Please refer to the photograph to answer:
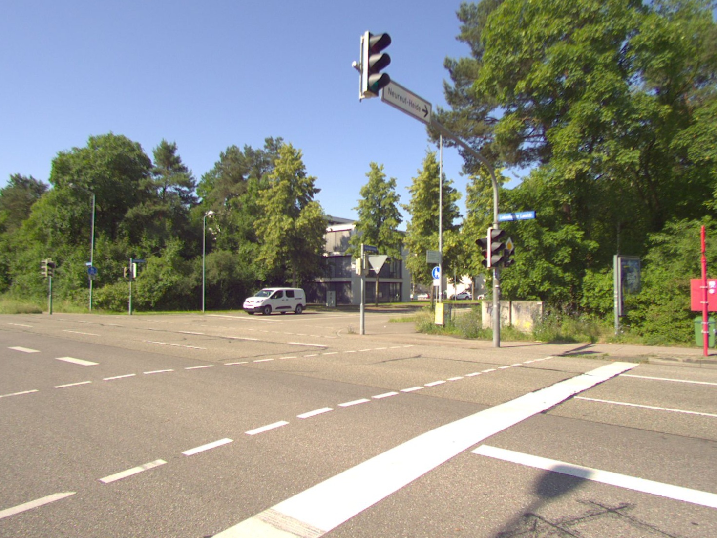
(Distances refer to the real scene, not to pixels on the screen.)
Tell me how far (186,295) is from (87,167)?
1508cm

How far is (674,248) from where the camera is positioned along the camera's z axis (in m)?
18.1

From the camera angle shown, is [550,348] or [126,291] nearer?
[550,348]

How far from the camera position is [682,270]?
17.3m

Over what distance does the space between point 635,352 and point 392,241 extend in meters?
34.5

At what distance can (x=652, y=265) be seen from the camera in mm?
20567

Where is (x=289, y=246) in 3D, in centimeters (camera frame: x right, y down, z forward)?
(-526, -167, 3665)

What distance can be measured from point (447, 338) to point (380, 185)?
100.0 ft

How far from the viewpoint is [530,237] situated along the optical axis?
61.4ft

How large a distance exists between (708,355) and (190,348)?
1228cm

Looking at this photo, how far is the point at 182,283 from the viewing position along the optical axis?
37.2m

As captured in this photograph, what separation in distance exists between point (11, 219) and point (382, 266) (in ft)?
171

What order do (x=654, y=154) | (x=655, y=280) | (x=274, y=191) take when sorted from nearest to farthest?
1. (x=655, y=280)
2. (x=654, y=154)
3. (x=274, y=191)

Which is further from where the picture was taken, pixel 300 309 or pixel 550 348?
pixel 300 309

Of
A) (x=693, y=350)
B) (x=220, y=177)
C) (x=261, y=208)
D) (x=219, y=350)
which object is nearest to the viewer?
(x=219, y=350)

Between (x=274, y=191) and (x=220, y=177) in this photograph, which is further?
(x=220, y=177)

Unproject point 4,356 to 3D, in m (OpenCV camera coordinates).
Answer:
(-7.49, 1.80, 9.96)

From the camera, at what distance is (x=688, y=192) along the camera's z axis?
2093 cm

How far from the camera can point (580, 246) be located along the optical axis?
1934cm

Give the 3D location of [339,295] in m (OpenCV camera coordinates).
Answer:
(-2.44, 3.23, 60.30)

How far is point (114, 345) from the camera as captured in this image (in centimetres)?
1297

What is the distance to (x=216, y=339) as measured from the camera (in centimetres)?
1563

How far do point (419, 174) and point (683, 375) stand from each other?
24.3m
